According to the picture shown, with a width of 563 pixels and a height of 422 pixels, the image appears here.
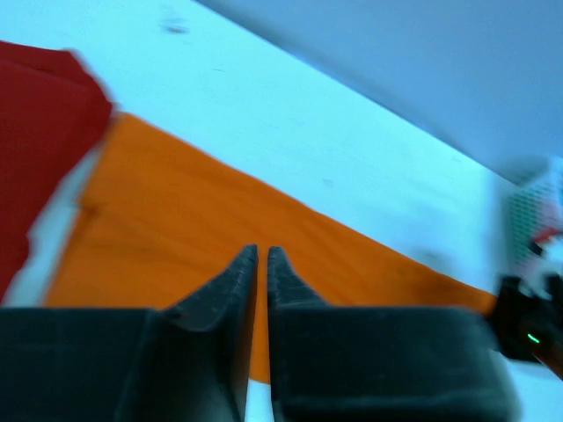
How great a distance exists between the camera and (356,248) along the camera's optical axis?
452mm

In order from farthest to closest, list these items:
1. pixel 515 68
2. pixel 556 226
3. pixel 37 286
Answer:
pixel 556 226 → pixel 515 68 → pixel 37 286

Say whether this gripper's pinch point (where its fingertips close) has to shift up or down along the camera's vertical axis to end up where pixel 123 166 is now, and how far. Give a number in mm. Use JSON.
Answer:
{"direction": "up", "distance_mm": 64}

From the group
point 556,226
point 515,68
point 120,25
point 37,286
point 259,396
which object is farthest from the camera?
point 556,226

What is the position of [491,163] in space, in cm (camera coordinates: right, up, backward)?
(41.3, 9.8, -65.3)

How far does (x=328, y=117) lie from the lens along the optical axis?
489mm

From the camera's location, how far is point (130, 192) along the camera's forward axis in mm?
335

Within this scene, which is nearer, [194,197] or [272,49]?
[194,197]

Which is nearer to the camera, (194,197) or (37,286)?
(37,286)

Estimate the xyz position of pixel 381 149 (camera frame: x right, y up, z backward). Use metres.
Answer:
(0.162, 0.099, -0.525)

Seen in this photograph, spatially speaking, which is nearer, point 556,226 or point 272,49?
point 272,49

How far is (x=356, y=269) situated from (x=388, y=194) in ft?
0.440

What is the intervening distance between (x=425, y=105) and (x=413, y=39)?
0.445 ft

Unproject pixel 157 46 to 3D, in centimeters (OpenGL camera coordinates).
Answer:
(-13.4, 19.1, -38.9)

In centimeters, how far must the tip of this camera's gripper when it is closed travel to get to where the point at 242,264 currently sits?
3.2

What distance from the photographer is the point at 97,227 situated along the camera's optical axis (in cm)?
31.4

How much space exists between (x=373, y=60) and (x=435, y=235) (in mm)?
279

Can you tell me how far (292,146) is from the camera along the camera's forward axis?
0.445 m

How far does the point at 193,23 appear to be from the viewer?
0.420m

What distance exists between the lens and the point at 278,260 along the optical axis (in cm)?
12.1

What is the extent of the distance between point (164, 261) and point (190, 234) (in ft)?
0.122

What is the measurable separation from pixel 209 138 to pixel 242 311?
1.081 ft

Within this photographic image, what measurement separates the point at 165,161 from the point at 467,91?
442mm

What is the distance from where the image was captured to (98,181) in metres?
0.324

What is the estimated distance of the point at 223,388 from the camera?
66mm

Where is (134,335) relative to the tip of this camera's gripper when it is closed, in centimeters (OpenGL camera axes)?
(-0.8, 0.5, 11.6)

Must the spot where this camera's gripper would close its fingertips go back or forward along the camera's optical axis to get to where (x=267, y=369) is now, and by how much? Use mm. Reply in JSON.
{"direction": "back", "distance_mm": 94}
